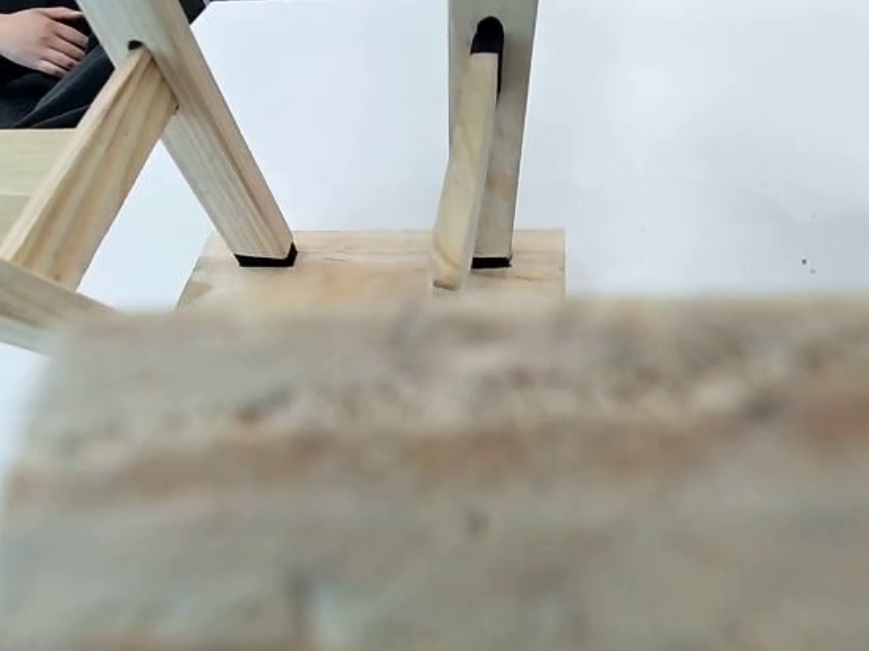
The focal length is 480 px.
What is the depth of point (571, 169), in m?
0.35
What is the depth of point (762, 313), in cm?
9.7
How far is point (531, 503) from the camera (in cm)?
5.0
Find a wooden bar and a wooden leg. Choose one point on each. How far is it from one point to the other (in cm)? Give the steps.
Wooden bar: at (54, 239), depth ≈ 12.4 cm
Wooden leg: at (226, 176), depth ≈ 21.2 cm
Gap across the image ≈ 4.6 cm
Depth gap = 21.2 − 12.4 = 8.8 cm
Total distance = √(gap across the image² + depth gap²) = √(4.6² + 8.8²) = 9.9 cm
